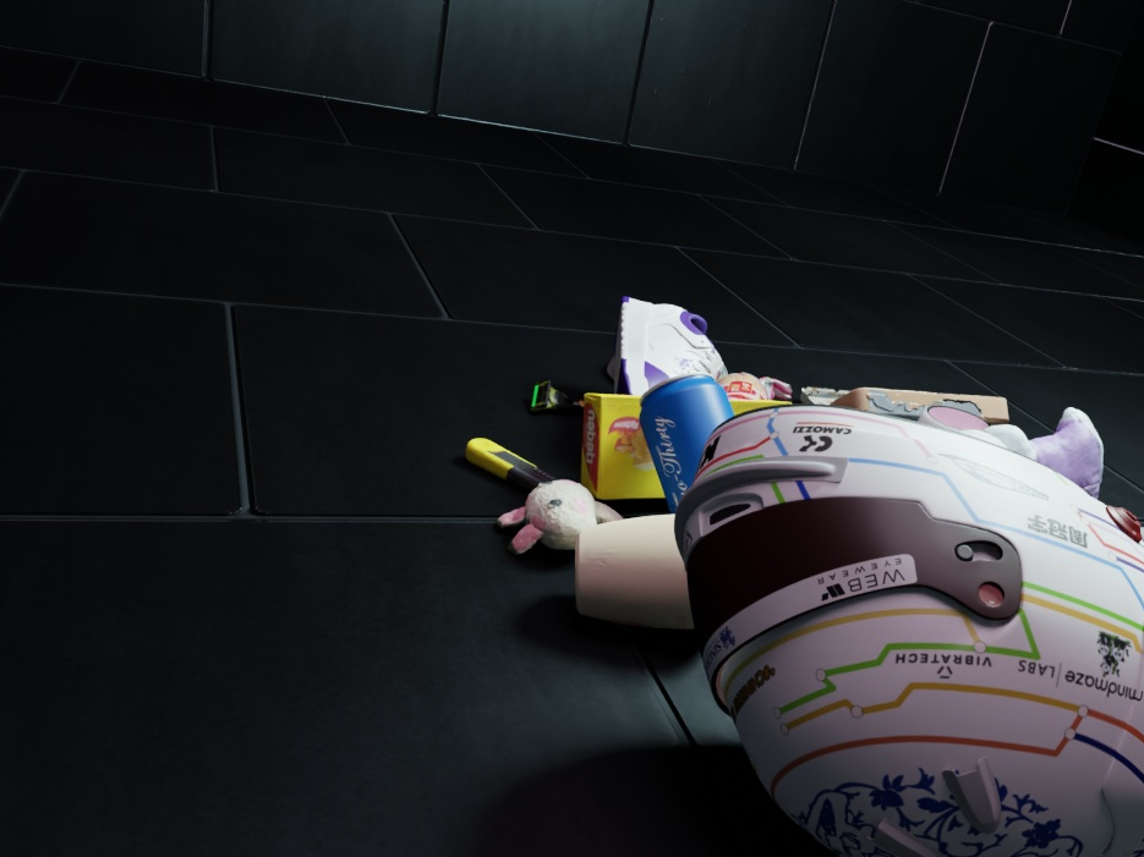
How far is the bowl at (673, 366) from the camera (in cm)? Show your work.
Opposite edges: (606, 367), (724, 365)
Actual size ≈ 13.9 cm
Size in pixels = √((724 - 606)² + (367 - 365)²) = 118 px
Focal length ≈ 1120 px
Depth = focal length · actual size / size in pixels = 1120 · 13.9 / 118 = 131.9 cm
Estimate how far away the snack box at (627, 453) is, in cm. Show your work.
Opposite edges: (584, 395), (790, 404)
Actual size ≈ 18.9 cm
Size in pixels = √((790 - 584)² + (404 - 395)²) = 206 px
Depth = focal length · actual size / size in pixels = 1120 · 18.9 / 206 = 102.8 cm
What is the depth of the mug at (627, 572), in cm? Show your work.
Opposite edges: (574, 571), (686, 571)
Actual size ≈ 8.3 cm
Size in pixels = 686 - 574 = 112 px
Depth = focal length · actual size / size in pixels = 1120 · 8.3 / 112 = 83.0 cm
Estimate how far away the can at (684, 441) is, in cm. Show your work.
Opposite edges: (644, 393), (681, 500)
Actual size ≈ 9.5 cm
Size in pixels = √((681 - 644)² + (500 - 393)²) = 113 px
Depth = focal length · actual size / size in pixels = 1120 · 9.5 / 113 = 94.2 cm
